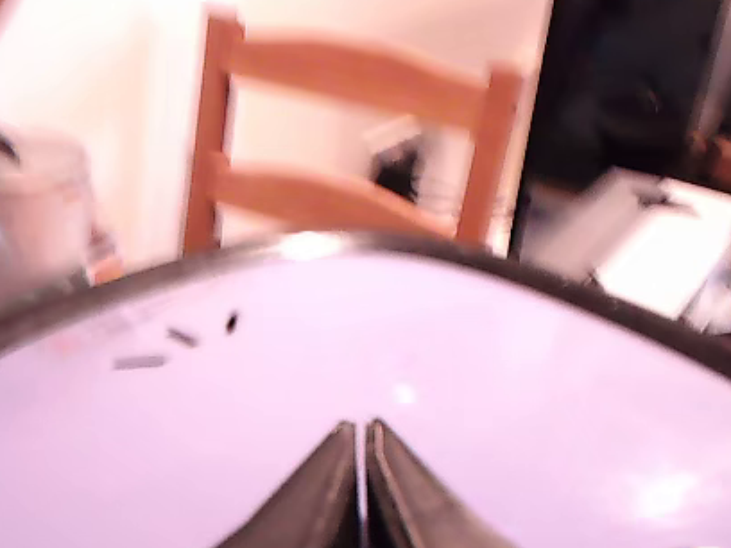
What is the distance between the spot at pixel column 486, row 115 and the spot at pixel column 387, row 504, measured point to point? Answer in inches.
25.1in.
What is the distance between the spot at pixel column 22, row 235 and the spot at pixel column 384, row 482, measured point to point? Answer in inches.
18.5in.
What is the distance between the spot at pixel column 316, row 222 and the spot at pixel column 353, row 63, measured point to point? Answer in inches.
6.4in.
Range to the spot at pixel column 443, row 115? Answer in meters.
0.729m.
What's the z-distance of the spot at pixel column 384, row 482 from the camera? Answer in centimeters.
10.8cm.
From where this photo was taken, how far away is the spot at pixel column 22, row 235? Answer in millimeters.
518mm.
